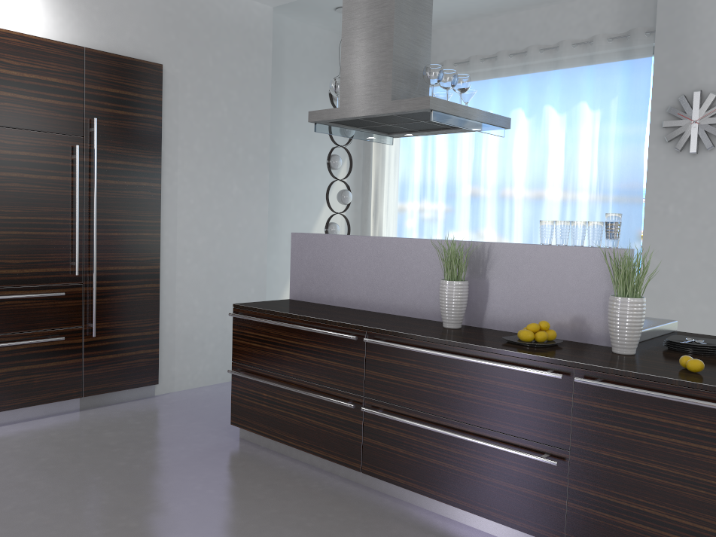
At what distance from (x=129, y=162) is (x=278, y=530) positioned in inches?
116

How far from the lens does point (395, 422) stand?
129 inches

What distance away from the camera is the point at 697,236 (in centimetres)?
545

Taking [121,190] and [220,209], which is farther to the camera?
[220,209]

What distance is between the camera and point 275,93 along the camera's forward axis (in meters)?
6.93

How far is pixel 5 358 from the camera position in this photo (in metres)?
4.23

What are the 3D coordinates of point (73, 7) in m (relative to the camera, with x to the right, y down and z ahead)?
(-1.91, -1.75, 4.45)

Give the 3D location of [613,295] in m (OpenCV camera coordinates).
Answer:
(1.12, 0.12, 2.94)

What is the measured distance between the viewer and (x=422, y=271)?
3735 mm

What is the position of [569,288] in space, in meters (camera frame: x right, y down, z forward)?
(1.00, 0.10, 3.17)

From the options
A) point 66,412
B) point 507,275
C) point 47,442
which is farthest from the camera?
point 66,412

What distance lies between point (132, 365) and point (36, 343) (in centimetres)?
74

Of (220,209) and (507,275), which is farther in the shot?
(220,209)

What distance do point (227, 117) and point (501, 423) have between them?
11.8 ft

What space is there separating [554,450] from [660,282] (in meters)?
3.45

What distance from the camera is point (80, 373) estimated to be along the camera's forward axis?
15.1ft

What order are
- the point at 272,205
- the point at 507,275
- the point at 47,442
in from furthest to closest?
the point at 272,205, the point at 47,442, the point at 507,275

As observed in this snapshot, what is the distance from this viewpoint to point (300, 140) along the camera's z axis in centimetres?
723

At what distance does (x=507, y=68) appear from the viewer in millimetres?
6595

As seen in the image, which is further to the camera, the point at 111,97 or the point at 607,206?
the point at 607,206

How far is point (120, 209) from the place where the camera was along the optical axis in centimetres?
474

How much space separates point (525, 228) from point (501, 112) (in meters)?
1.18

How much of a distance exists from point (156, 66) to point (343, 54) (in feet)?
5.13
